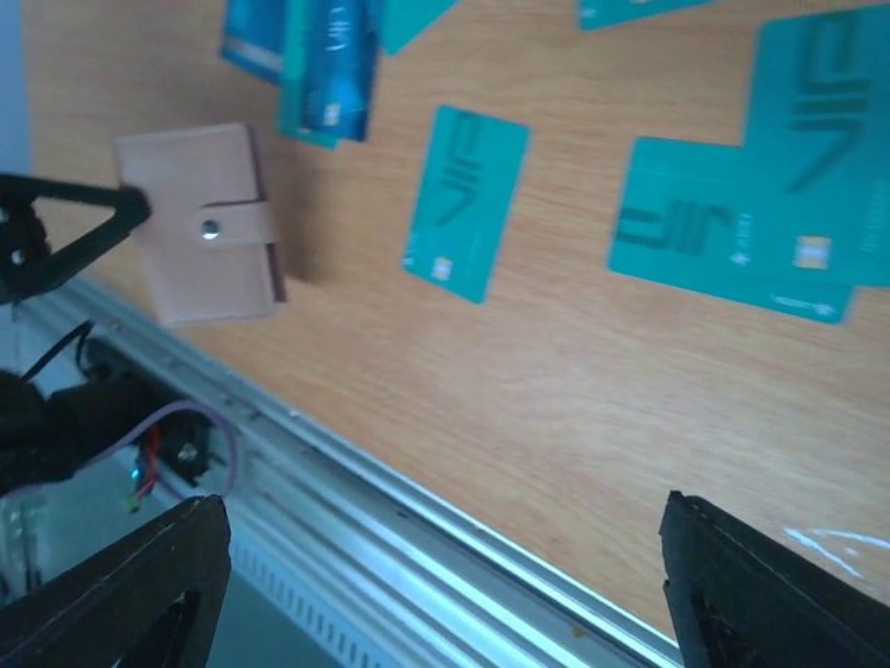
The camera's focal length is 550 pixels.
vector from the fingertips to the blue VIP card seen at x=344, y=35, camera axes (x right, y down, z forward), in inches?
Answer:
(-2.1, -7.5, 7.6)
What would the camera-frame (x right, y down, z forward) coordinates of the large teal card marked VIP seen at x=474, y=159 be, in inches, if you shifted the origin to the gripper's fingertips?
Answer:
(0.6, -4.5, 6.4)
